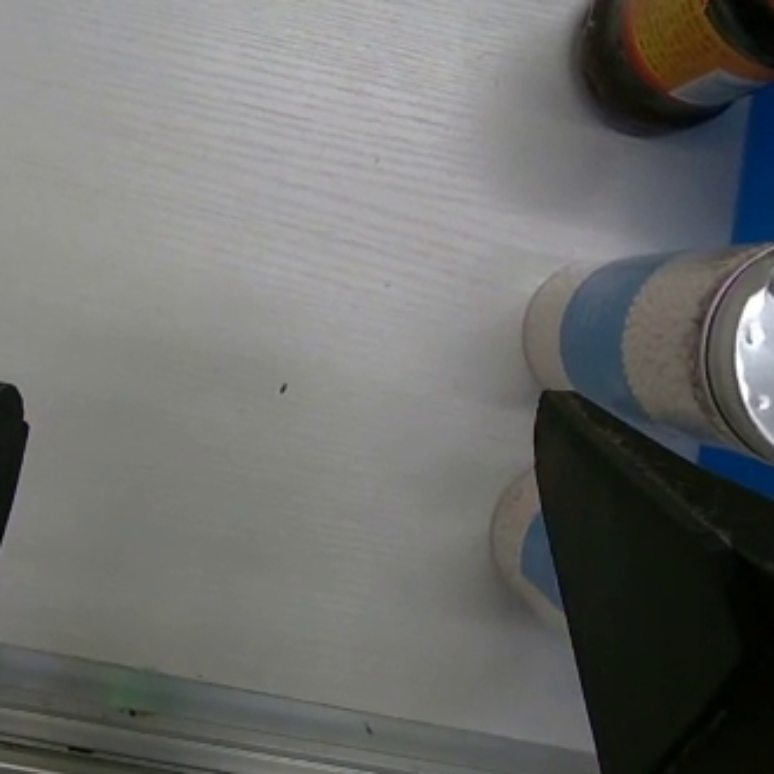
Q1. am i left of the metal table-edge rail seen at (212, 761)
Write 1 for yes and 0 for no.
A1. 0

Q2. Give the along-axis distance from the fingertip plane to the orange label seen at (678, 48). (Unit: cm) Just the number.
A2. 16.9

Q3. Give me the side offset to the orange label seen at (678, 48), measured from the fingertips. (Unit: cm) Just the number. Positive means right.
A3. 12.3

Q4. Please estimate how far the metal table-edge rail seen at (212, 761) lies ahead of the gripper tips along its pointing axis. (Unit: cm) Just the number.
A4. 0.8

